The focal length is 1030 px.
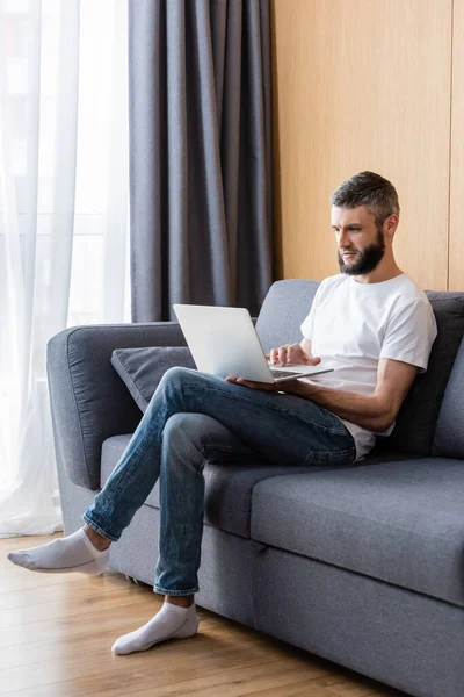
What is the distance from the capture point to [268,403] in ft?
8.34

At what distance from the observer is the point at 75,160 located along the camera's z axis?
12.2ft

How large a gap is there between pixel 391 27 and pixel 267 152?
2.69ft

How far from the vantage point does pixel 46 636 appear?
8.39 ft

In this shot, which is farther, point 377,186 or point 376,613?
point 377,186

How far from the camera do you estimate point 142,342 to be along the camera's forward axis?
320 cm

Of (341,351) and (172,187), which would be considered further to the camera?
(172,187)

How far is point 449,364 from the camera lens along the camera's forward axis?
267 cm

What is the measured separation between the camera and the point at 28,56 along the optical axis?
141 inches

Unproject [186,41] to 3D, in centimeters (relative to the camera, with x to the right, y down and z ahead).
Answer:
(-17, -116, 388)

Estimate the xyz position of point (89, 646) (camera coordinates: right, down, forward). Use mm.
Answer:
(-341, 713, 2467)

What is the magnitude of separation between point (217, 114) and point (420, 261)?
3.58ft

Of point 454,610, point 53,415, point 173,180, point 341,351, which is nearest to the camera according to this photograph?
point 454,610

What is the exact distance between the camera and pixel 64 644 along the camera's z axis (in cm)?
249

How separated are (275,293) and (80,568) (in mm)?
1220

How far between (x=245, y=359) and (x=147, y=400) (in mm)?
533

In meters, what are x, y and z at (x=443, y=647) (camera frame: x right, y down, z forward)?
(0.40, 0.56, 1.93)

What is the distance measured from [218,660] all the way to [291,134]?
2.19 meters

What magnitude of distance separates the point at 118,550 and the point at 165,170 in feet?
5.04

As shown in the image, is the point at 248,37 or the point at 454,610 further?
the point at 248,37

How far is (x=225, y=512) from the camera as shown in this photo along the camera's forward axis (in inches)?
97.4

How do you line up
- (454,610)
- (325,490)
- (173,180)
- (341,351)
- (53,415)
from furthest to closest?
(173,180) > (53,415) > (341,351) > (325,490) > (454,610)

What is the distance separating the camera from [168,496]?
243cm
